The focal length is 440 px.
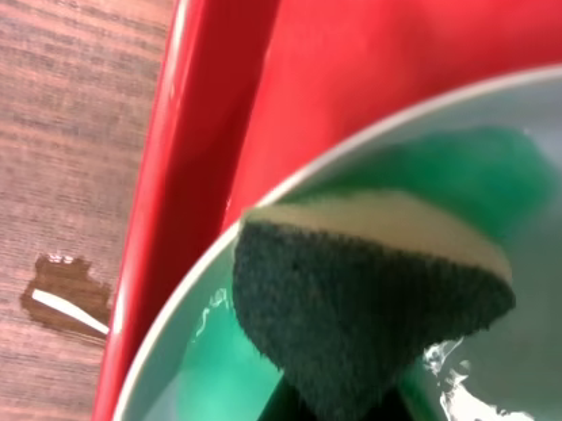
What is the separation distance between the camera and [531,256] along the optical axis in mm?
89

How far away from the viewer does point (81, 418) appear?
0.365 feet

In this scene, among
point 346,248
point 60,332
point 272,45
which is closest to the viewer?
point 346,248

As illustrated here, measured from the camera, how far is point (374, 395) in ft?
0.224

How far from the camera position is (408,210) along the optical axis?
0.255ft

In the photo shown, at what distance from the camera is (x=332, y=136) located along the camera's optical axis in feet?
0.284

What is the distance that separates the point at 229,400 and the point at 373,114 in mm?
67

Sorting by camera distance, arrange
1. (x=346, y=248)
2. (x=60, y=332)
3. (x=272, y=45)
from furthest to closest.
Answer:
(x=60, y=332)
(x=272, y=45)
(x=346, y=248)

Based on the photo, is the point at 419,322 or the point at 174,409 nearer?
the point at 419,322

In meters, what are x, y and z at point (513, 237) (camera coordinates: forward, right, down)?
(0.087, 0.049, 0.006)

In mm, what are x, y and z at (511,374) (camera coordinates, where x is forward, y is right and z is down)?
(96, 54, 39)

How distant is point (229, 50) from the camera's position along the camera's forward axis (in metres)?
0.081

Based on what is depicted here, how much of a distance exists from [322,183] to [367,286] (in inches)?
0.98

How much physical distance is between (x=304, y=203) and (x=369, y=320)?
0.87 inches

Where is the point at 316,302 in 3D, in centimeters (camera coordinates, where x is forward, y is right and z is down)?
(6.5, 0.5, 1.4)

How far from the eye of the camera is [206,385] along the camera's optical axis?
9.6 cm

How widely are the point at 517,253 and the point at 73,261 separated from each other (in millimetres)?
96

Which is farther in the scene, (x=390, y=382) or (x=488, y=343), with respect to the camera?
(x=488, y=343)

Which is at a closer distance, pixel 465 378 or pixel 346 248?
pixel 346 248

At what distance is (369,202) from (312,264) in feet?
0.064

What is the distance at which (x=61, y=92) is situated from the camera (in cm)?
9.2

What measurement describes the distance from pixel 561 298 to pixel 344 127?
0.062m

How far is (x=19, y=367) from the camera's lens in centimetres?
10.8
